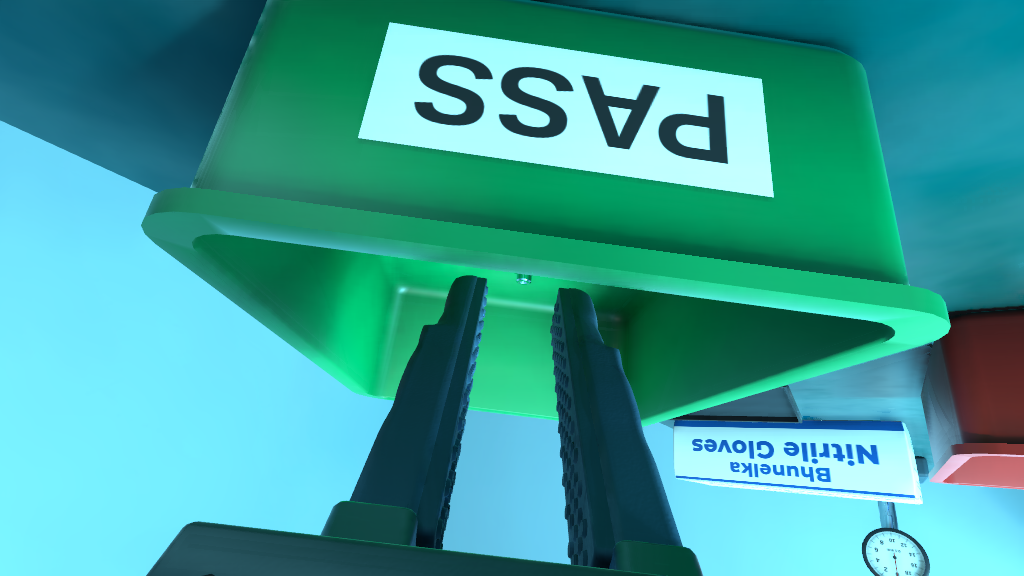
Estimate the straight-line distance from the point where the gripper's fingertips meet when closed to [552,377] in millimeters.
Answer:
81

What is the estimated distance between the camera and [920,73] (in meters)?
0.105

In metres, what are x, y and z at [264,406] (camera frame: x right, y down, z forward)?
(-0.525, 0.251, 1.043)

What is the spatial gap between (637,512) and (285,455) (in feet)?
3.802

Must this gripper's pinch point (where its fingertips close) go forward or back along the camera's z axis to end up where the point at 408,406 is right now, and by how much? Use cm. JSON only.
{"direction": "back", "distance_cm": 7.0}

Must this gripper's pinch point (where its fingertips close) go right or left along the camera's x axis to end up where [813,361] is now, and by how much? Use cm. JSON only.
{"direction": "right", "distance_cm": 6.2}

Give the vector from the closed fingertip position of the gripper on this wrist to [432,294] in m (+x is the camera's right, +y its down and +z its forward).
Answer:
(-0.043, -0.002, 0.079)

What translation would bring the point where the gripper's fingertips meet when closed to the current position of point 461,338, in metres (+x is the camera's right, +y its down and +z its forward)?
(-0.016, 0.007, -0.043)

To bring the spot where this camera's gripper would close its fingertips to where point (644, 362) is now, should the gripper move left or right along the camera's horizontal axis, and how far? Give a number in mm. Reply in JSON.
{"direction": "right", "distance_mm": 55}

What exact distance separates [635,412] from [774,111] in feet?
0.212

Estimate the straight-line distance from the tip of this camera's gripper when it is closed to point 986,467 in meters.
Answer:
0.343

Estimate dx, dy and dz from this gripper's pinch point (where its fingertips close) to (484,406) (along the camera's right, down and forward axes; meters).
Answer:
(-0.016, 0.050, 0.062)

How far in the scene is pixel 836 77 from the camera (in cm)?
9.5

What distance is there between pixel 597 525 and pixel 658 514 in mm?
11

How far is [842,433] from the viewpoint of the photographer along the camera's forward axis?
18.31 inches

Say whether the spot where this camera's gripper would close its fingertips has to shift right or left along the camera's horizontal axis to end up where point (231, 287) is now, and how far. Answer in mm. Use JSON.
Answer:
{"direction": "left", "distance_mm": 59}

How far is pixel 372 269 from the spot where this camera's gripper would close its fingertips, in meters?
0.069

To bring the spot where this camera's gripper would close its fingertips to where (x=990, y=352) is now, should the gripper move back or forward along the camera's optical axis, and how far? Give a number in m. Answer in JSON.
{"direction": "forward", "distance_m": 0.034}

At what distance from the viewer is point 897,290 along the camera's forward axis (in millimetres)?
74

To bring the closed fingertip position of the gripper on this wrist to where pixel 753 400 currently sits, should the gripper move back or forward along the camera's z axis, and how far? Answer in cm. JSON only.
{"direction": "forward", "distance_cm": 19.8}
